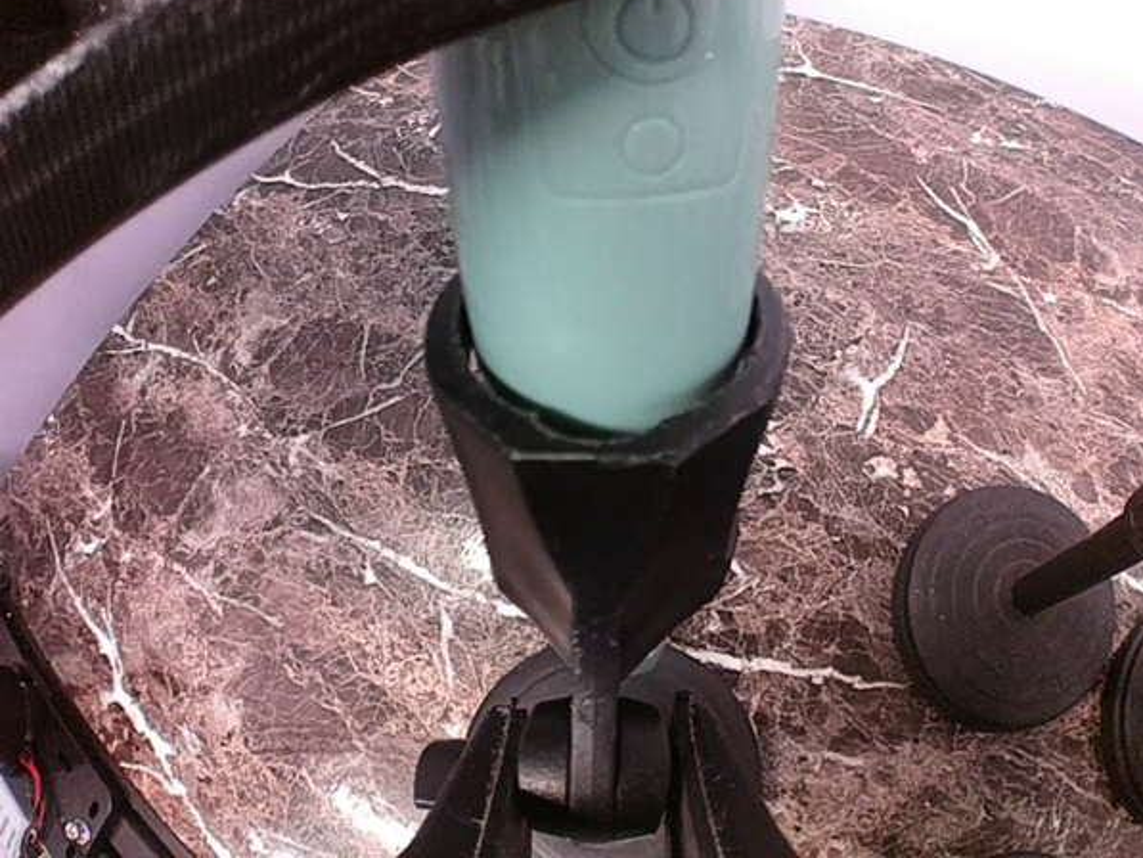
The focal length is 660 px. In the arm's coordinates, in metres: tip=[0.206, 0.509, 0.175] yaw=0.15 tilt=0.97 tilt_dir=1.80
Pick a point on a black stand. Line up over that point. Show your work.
Black stand: pixel (1002, 585)
Going straight down, the gripper lands at: (597, 733)
Error right in the image ~ 0.152 m
Error up in the image ~ 0.046 m
Image right, in the arm's axes = (cos(yaw), sin(yaw)) = (cos(0.15), sin(0.15)) = (0.989, 0.149)
Image up, in the arm's axes = (-sin(yaw), cos(yaw)) = (-0.149, 0.989)
Move = error right * image right + error up * image up = 0.152 * (0.989, 0.149) + 0.046 * (-0.149, 0.989) = (0.143, 0.068) m
Target = tip + move = (0.206, 0.509) + (0.143, 0.068) = (0.349, 0.577) m
Distance to move = sqrt(0.143**2 + 0.068**2) = 0.158 m
Lined up to begin with (within 0.02 m)? 0.158 >= 0.02, so no
